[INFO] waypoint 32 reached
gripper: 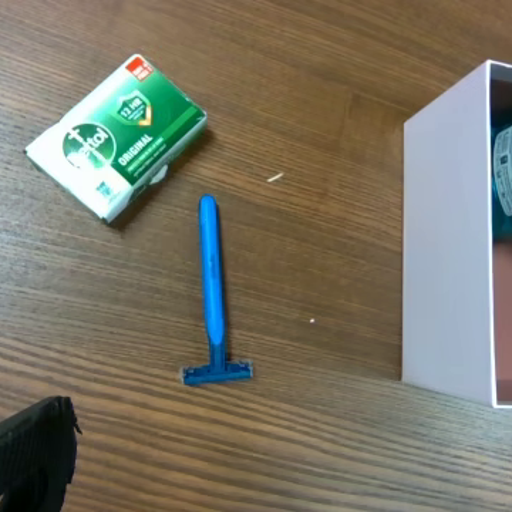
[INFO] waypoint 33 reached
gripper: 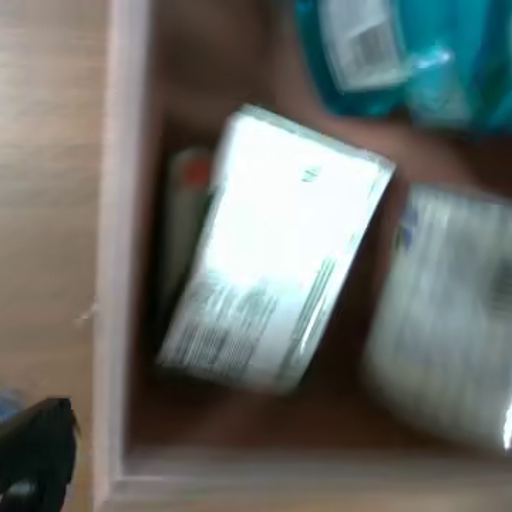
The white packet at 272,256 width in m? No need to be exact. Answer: approximately 0.05 meters
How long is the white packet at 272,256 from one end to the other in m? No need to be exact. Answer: approximately 0.09 meters
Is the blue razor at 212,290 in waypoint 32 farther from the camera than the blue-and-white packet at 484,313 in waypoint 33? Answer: yes
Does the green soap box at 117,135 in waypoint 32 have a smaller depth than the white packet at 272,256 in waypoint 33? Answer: no
